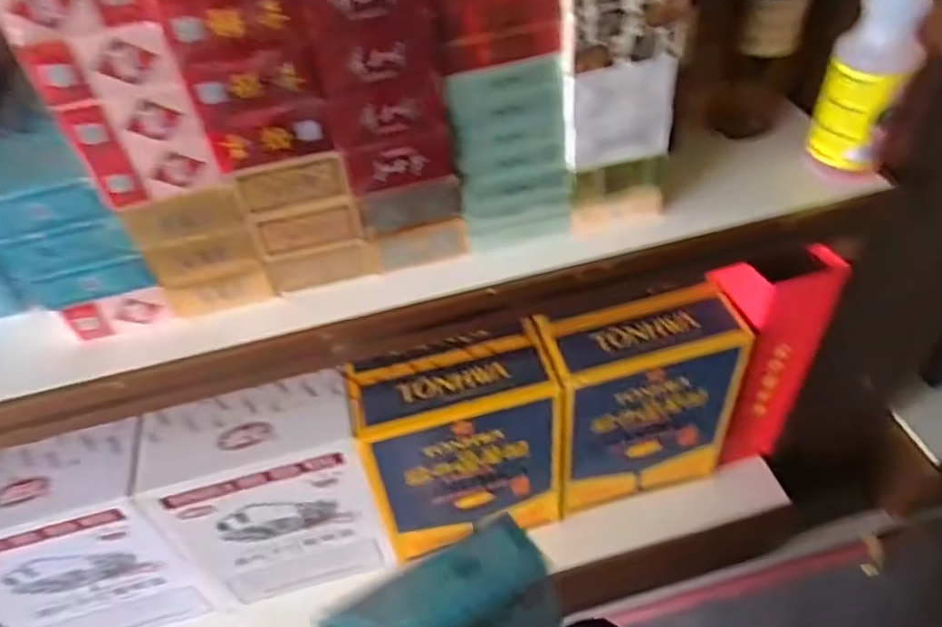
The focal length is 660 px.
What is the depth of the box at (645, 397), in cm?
91.3
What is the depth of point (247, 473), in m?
0.772
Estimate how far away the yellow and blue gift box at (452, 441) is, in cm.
87.7
